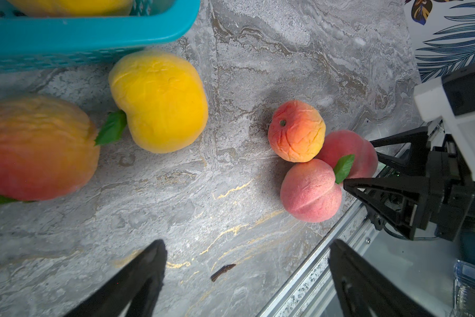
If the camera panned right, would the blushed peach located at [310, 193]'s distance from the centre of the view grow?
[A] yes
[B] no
B
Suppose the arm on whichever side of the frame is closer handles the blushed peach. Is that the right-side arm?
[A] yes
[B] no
A
